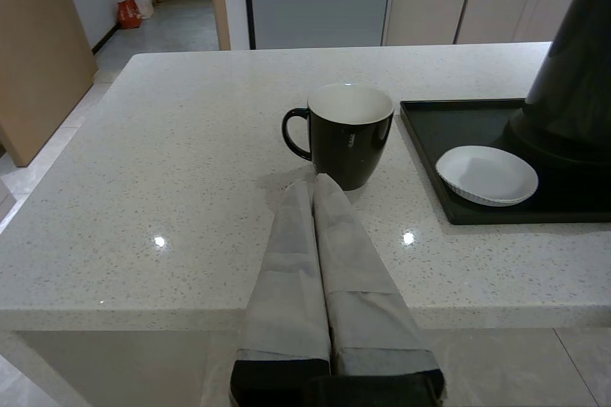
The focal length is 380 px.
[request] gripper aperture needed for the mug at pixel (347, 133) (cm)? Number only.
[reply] 9.7
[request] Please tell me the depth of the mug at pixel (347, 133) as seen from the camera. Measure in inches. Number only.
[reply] 15.2
